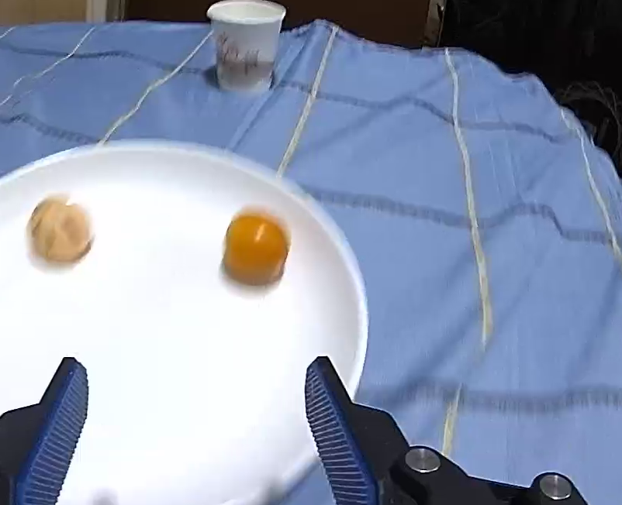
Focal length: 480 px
- Is it the spot at pixel <470, 431> or the spot at pixel <274, 491> that's closer to the camera?
= spot at pixel <274, 491>
- Is it the spot at pixel <231, 111> or the spot at pixel <203, 414> that's closer to the camera?
= spot at pixel <203, 414>
- Is it the spot at pixel <407, 254> or the spot at pixel <557, 413> that's closer to the camera?
= spot at pixel <557, 413>
- Where along the depth axis is the spot at pixel <345, 328>, counting from the camera? Give it in millimeters. Just the number.
= 238
- What's the 3D distance the spot at pixel <470, 431> to the spot at pixel <274, 491>? Give it in millimeters. Just the number.
= 120
